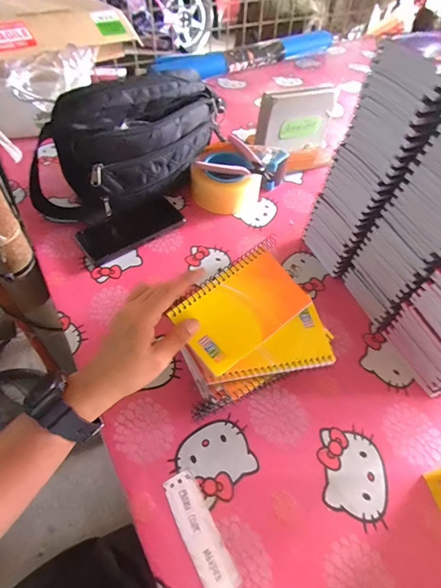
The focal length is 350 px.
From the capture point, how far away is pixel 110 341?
30.1 cm

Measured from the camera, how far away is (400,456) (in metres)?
0.380

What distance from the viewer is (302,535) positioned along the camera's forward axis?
33.4cm

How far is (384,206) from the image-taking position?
0.414 m

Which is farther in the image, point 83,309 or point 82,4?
point 82,4

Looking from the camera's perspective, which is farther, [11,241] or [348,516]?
[11,241]

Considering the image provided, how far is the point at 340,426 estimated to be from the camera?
0.397m

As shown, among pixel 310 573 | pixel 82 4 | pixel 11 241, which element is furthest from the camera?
pixel 82 4

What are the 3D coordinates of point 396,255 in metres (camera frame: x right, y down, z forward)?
(0.211, -0.046, 0.418)

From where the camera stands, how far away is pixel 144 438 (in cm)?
38.0

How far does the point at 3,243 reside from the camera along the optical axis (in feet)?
1.492

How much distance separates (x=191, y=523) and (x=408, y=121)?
17.62 inches

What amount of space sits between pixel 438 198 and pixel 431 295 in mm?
104

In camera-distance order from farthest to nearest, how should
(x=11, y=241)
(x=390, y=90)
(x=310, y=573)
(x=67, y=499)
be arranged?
(x=67, y=499)
(x=11, y=241)
(x=390, y=90)
(x=310, y=573)

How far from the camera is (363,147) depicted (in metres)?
0.415

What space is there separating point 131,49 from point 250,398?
92.6cm

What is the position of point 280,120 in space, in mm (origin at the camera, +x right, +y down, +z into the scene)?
(111, -319, 644)

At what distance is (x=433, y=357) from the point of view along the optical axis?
40.4 centimetres

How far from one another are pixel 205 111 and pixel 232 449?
0.500 meters

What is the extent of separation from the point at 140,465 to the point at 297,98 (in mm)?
629

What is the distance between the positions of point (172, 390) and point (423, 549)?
293 mm

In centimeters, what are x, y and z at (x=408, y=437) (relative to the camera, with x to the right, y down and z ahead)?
(21.1, 16.1, 39.3)

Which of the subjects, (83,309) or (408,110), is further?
(83,309)
